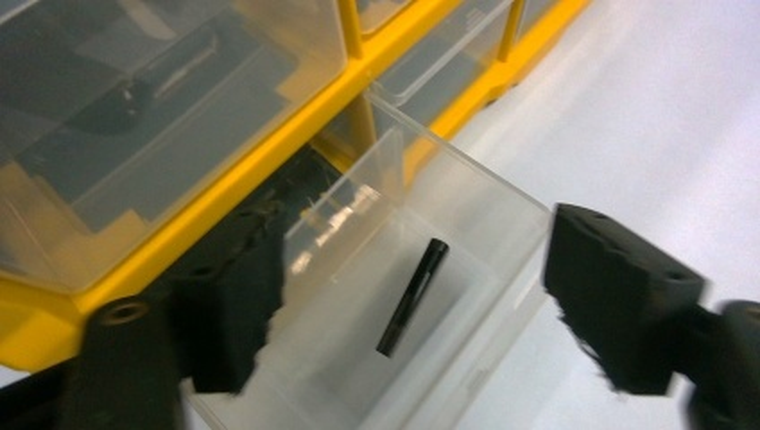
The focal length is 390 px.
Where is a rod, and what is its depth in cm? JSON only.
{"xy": [413, 296], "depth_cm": 18.2}
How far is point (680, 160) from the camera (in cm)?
24.4
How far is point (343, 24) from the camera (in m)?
0.126
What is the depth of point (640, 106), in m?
0.262
